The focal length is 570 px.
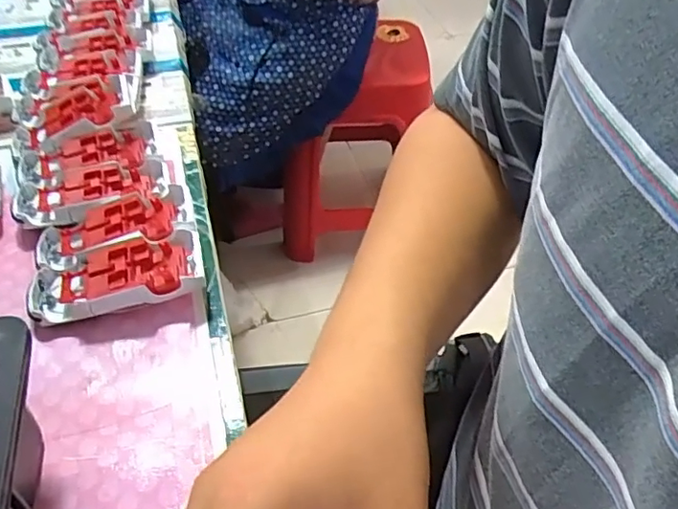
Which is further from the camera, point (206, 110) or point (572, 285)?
point (206, 110)

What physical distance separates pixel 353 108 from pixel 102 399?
89.5 centimetres

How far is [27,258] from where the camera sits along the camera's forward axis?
470mm

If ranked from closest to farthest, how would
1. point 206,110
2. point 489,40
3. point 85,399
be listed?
point 489,40
point 85,399
point 206,110

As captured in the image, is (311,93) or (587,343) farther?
(311,93)

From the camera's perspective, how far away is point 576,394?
0.777 ft

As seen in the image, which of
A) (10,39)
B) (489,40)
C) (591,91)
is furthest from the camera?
(10,39)

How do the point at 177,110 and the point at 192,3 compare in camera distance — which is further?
the point at 192,3

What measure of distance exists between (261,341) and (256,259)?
0.191m

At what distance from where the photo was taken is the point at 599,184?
8.38 inches

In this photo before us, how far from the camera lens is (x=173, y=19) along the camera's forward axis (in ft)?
2.536

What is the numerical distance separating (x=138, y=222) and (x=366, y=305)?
280 mm

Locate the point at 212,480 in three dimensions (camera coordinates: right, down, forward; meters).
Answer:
(-0.046, 0.083, 0.210)

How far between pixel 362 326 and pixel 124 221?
0.922 ft

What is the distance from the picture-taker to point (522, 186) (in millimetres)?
357

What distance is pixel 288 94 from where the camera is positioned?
1093 millimetres

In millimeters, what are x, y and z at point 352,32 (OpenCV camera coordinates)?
(27, -427, 1102)

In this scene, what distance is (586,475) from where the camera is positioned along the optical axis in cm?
24.2

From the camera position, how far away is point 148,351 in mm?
415

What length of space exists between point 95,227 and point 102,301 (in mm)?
80

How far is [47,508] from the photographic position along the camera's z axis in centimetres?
34.1

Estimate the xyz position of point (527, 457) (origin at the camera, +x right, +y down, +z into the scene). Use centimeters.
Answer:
(8.6, 9.3, 26.2)

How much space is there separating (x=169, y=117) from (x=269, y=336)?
29.97 inches
